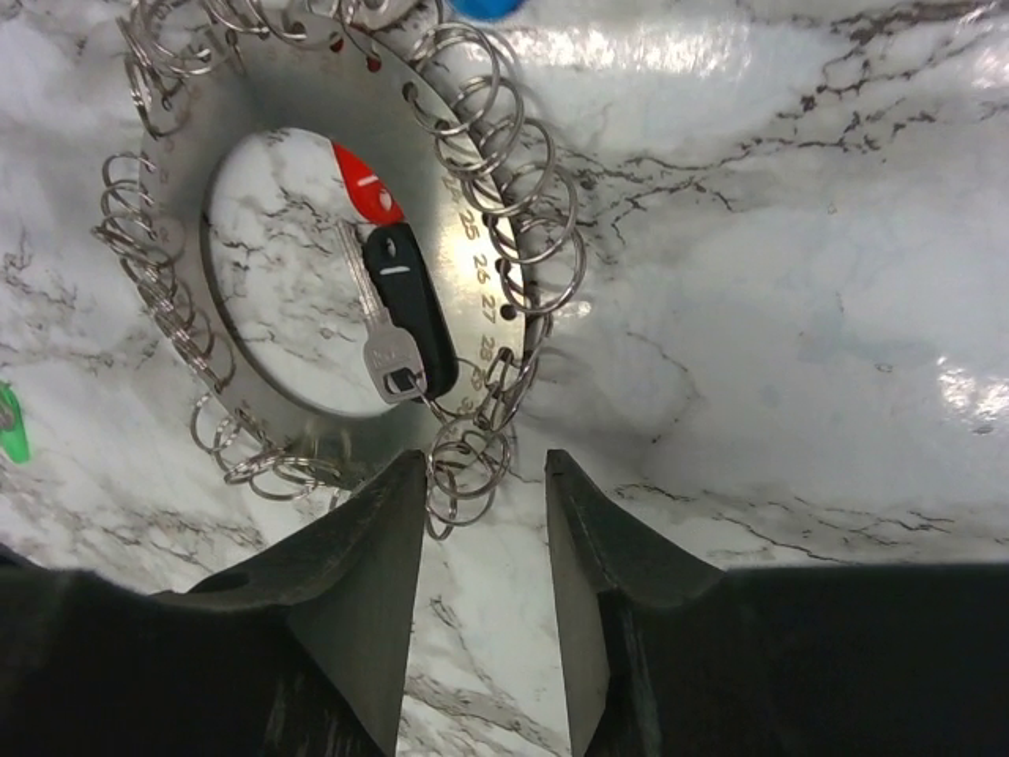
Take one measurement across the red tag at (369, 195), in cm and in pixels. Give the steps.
Physical size ≈ 2.5 cm
Endpoints: (335, 144), (388, 224)
Apparent size = √((388 - 335)² + (224 - 144)²) = 96 px
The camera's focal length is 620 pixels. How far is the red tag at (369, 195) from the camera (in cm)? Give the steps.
Distance from the camera = focal length · physical size / apparent size = 620 · 2.5 / 96 = 16.1 cm
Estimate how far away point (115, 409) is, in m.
0.26
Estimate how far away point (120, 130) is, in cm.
19.9
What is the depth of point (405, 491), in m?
0.12
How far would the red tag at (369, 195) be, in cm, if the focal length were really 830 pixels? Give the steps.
Distance from the camera = focal length · physical size / apparent size = 830 · 2.5 / 96 = 21.6 cm
